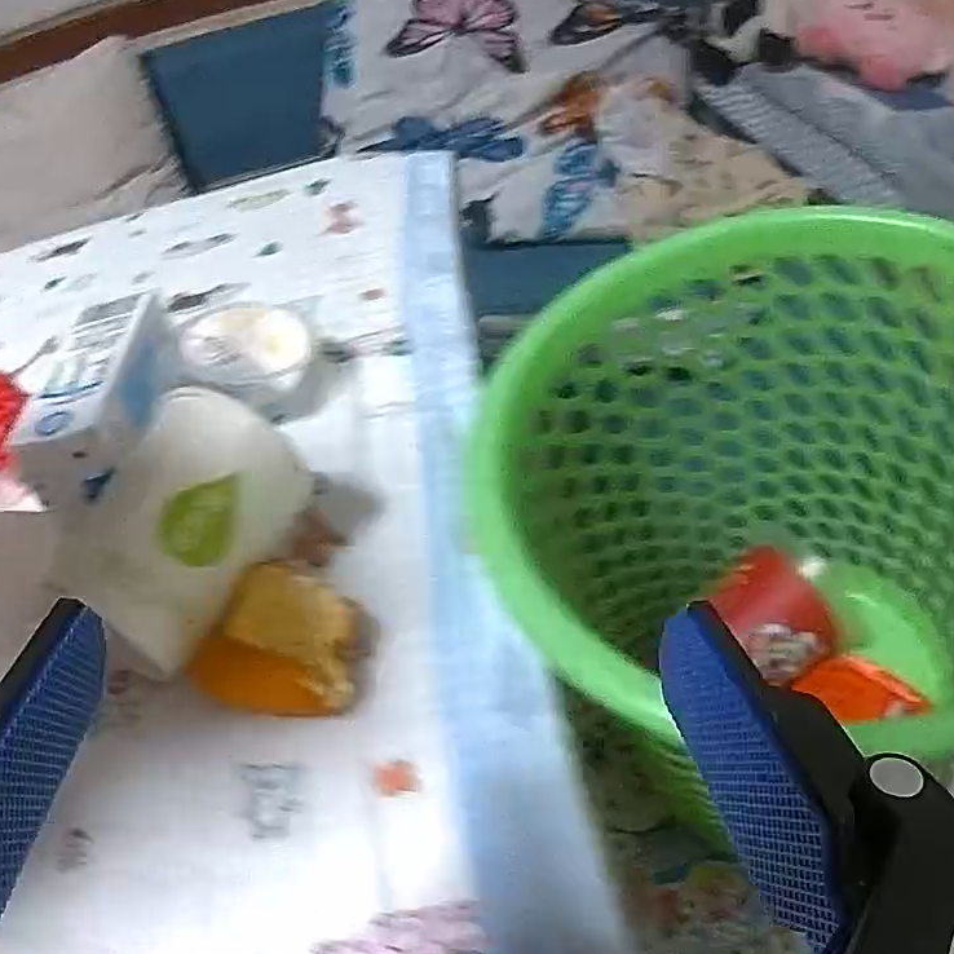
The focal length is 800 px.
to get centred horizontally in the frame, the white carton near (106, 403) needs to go right.
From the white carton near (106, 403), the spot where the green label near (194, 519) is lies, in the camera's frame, 5 centimeters to the right, 4 centimeters down and 5 centimeters back.
